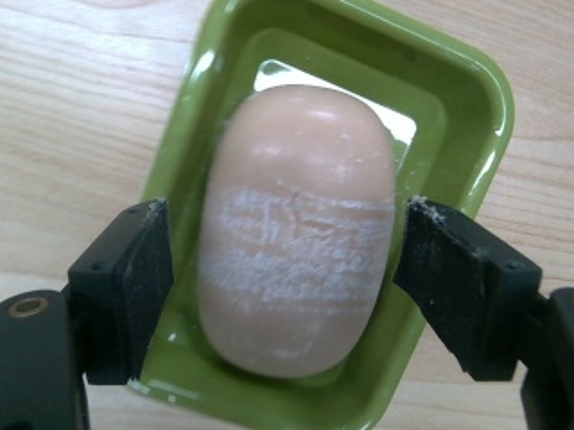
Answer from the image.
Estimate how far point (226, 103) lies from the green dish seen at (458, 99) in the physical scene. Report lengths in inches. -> 2.9 in
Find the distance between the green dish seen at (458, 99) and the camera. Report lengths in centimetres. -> 12.7 cm
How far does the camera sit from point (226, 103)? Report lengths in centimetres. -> 12.8 cm
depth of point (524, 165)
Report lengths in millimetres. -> 158 mm
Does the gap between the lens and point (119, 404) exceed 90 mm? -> yep
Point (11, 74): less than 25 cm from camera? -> yep
